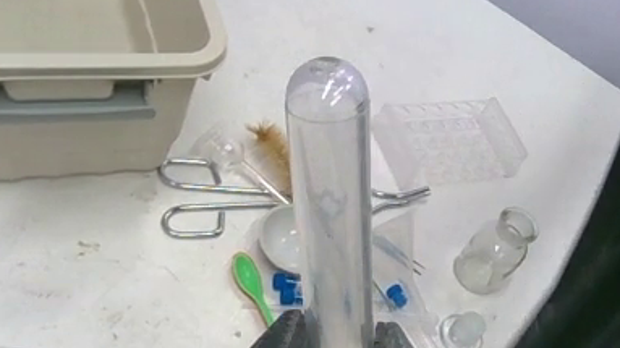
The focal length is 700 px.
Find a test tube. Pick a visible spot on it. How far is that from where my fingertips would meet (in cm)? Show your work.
Where the fingertips would meet: pixel (342, 332), depth ≈ 14.9 cm
Test tube: pixel (326, 91), depth ≈ 9.7 cm
Forward = object depth − fingertip depth = 9.7 − 14.9 = -5.2 cm
Right of the fingertips ≈ -0.1 cm
Down from the fingertips ≈ -3.9 cm
Straight-line distance = √(forward² + right² + down²) = √((-5.2)² + (-0.1)² + (-3.9)²) = 6.5 cm
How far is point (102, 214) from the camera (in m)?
0.532
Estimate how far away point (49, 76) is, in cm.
41.3
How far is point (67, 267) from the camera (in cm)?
50.1
